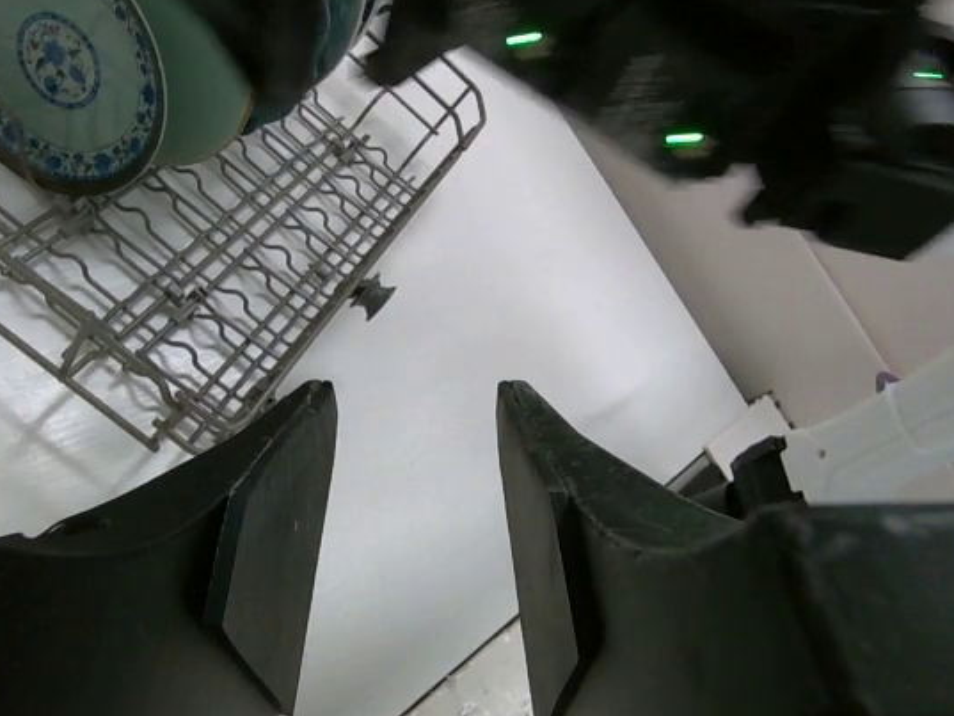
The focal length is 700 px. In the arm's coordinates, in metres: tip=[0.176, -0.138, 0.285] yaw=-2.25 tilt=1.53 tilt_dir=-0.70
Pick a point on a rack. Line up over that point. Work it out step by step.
Rack: pixel (169, 295)
Going straight down, the gripper lands at: (104, 630)
Error right in the image ~ -0.015 m (as if seen from straight overhead; perspective puts the point's pixel right of the landing spot)
Error up in the image ~ 0.195 m
Image right, in the arm's axes = (cos(yaw), sin(yaw)) = (cos(-2.25), sin(-2.25)) = (-0.628, -0.778)
Image up, in the arm's axes = (-sin(yaw), cos(yaw)) = (0.778, -0.628)
Move = error right * image right + error up * image up = -0.015 * (-0.628, -0.778) + 0.195 * (0.778, -0.628) = (0.161, -0.111) m
Target = tip + move = (0.176, -0.138) + (0.161, -0.111) = (0.337, -0.249) m
Distance to move = sqrt(0.161**2 + (-0.111)**2) = 0.196 m
Lined up already (within 0.02 m)? 0.196 >= 0.02, so no
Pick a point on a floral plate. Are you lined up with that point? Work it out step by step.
Floral plate: pixel (41, 47)
Going straight down, the gripper lands at: (104, 630)
Error right in the image ~ -0.128 m
Error up in the image ~ 0.275 m
Image right, in the arm's axes = (cos(yaw), sin(yaw)) = (cos(-2.25), sin(-2.25)) = (-0.628, -0.778)
Image up, in the arm's axes = (-sin(yaw), cos(yaw)) = (0.778, -0.628)
Move = error right * image right + error up * image up = -0.128 * (-0.628, -0.778) + 0.275 * (0.778, -0.628) = (0.294, -0.073) m
Target = tip + move = (0.176, -0.138) + (0.294, -0.073) = (0.470, -0.211) m
Distance to move = sqrt(0.294**2 + (-0.073)**2) = 0.303 m
Lined up (within 0.02 m)? 0.303 >= 0.02, so no
